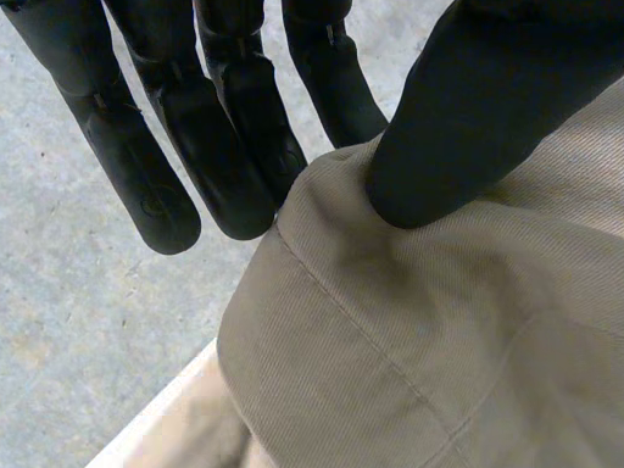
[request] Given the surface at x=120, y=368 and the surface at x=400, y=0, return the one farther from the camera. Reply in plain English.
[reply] Farther: the surface at x=400, y=0
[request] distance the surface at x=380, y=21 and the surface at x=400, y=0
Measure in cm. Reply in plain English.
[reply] They're about 5.4 cm apart.
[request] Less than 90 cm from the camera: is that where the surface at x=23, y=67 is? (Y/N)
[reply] Y
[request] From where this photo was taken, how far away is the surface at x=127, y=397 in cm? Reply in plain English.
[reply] Somewhere near 60.5 cm.
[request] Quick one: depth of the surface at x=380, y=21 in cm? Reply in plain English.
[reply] The camera is 76.2 cm from the surface at x=380, y=21.
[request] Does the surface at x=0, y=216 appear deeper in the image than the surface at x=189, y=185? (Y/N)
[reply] N
